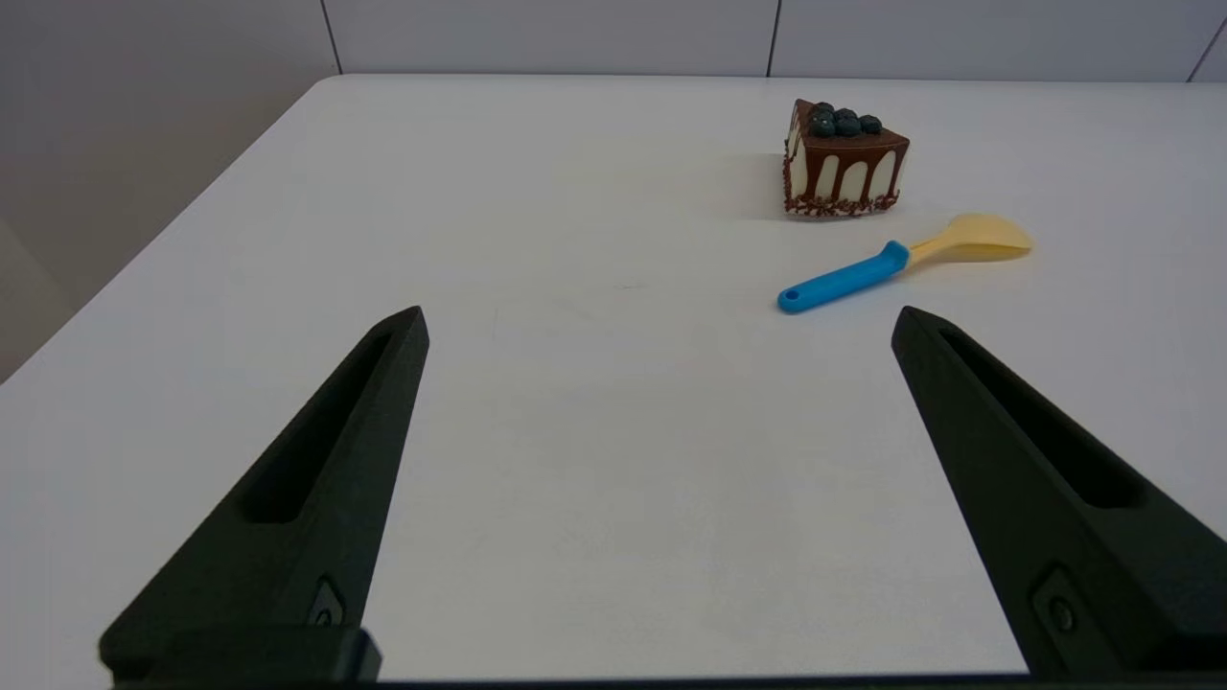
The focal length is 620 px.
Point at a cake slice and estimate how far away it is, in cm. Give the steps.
Position in the image: (845, 154)
Edges: (785, 153), (900, 177)
Size in pixels = √((900 - 785)² + (177 - 153)²) = 117 px
Actual size ≈ 7.1 cm
Distance = focal length × actual size / size in pixels = 620 × 7.1 / 117 = 37.6 cm
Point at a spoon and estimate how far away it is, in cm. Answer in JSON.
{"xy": [982, 238], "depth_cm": 34.7}
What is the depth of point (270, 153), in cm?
44.4
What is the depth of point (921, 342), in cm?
10.9
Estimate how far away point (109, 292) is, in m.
0.320
